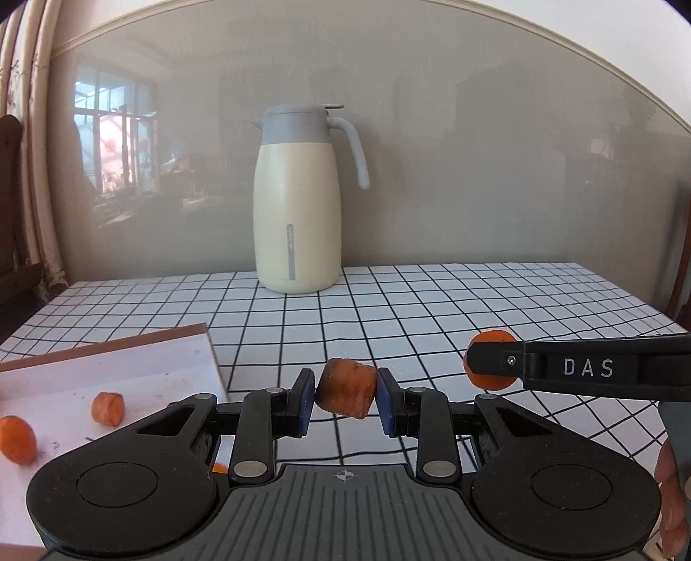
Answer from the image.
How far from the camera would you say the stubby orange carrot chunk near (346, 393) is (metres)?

That's 0.133 metres.

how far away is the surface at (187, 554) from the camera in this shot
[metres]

Its depth is about 0.035 metres.

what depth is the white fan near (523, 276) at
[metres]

There isn't a white fan in this view.

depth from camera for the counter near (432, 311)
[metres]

Roughly 0.419 metres from the viewpoint.

